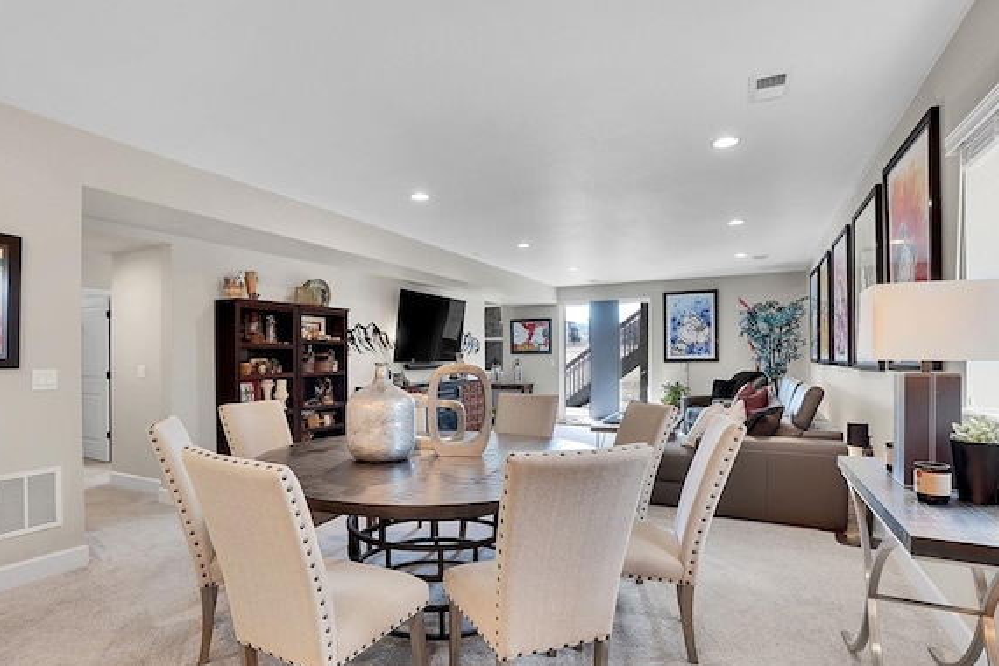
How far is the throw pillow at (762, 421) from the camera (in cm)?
403.5
